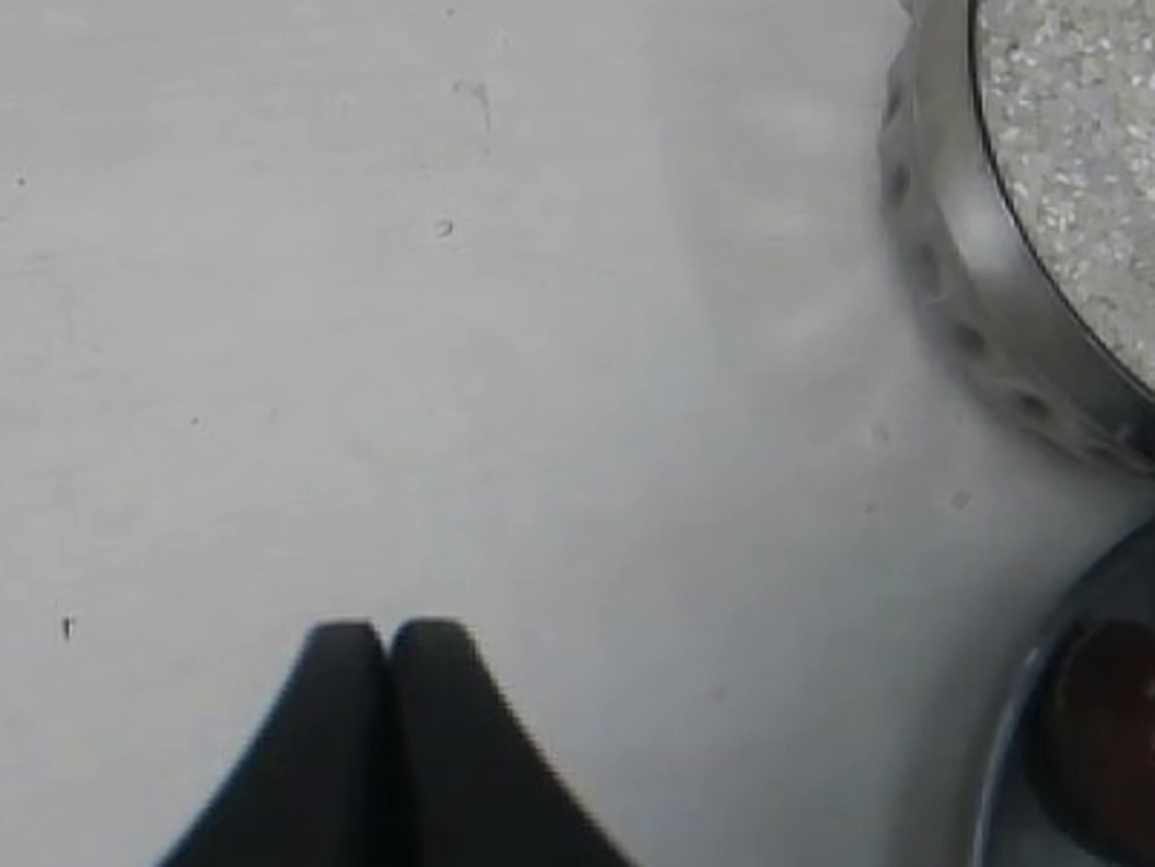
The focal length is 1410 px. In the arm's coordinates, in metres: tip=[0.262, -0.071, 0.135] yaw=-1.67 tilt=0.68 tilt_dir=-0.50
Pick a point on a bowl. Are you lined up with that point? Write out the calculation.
Bowl: pixel (1003, 318)
Spot straight below the gripper: (135, 728)
Gap right in the image ≈ 0.152 m
Gap up in the image ≈ 0.076 m
Image right, in the arm's axes = (cos(yaw), sin(yaw)) = (cos(-1.67), sin(-1.67)) = (-0.099, -0.995)
Image up, in the arm's axes = (-sin(yaw), cos(yaw)) = (0.995, -0.099)
Move = gap right × image right + gap up × image up = 0.152 × (-0.099, -0.995) + 0.076 × (0.995, -0.099) = (0.061, -0.159) m
New position = tip + move = (0.262, -0.071) + (0.061, -0.159) = (0.323, -0.230) m
Distance to move = √(0.061² + (-0.159)²) = 0.170 m
Lined up (within 0.02 m)? 0.170 ≥ 0.02, so no
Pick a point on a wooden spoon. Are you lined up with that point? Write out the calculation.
Wooden spoon: pixel (1153, 770)
Spot straight below the gripper: (135, 728)
Gap right in the image ≈ 0.199 m
Gap up in the image ≈ -0.006 m
Image right, in the arm's axes = (cos(yaw), sin(yaw)) = (cos(-1.67), sin(-1.67)) = (-0.099, -0.995)
Image up, in the arm's axes = (-sin(yaw), cos(yaw)) = (0.995, -0.099)
Move = gap right × image right + gap up × image up = 0.199 × (-0.099, -0.995) + (-0.006) × (0.995, -0.099) = (-0.026, -0.197) m
New position = tip + move = (0.262, -0.071) + (-0.026, -0.197) = (0.236, -0.268) m
Distance to move = √((-0.026)² + (-0.197)²) = 0.199 m
Lined up (within 0.02 m)? 0.199 ≥ 0.02, so no
